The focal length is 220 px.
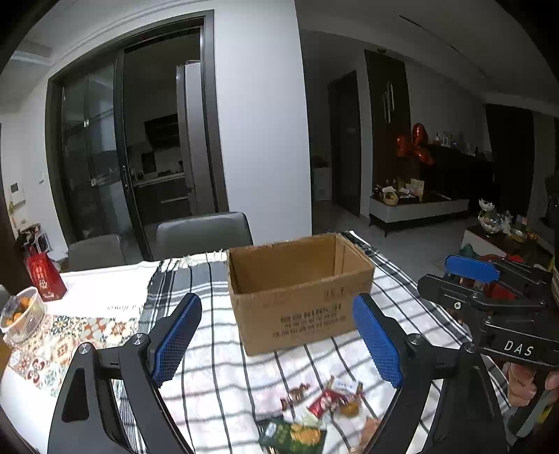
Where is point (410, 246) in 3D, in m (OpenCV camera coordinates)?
(1.448, 0.096, 2.007)

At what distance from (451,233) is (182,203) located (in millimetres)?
3982

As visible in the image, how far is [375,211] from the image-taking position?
7.849 ft

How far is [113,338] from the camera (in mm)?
360

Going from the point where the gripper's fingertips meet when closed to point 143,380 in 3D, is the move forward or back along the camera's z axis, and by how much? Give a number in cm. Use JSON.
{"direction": "back", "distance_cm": 8.0}

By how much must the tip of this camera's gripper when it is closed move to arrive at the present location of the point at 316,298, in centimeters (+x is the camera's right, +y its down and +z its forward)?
(6.0, 5.7, 18.0)

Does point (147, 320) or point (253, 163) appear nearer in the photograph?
point (147, 320)

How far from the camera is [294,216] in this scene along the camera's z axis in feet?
5.138

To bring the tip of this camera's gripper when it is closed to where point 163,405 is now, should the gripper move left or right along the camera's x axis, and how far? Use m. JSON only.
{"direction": "left", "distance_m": 0.036}

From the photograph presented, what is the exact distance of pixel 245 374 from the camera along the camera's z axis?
1.023ft

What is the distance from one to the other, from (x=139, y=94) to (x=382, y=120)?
364.7 cm

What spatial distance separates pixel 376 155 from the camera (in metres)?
2.250

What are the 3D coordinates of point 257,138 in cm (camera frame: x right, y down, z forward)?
(-12.7, -64.2, 128.7)

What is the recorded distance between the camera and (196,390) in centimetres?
27.5

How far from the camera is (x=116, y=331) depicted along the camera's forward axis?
38.0 centimetres

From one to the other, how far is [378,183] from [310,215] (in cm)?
138.0

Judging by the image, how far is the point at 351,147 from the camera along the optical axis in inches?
106.93

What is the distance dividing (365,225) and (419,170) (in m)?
1.076

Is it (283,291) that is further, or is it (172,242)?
(172,242)

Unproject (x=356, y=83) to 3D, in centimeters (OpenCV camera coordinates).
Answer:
(103.0, -199.6, 212.9)

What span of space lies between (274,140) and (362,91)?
176.8 cm

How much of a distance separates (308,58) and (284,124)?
2406 millimetres

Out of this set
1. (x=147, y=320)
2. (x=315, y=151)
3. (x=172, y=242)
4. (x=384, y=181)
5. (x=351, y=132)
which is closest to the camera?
(x=147, y=320)

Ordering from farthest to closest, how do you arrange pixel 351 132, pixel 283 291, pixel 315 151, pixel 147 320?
pixel 315 151 → pixel 351 132 → pixel 147 320 → pixel 283 291

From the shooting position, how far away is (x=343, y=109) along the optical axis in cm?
263.3

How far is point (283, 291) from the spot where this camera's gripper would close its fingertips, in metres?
0.165

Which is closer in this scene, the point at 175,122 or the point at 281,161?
the point at 281,161
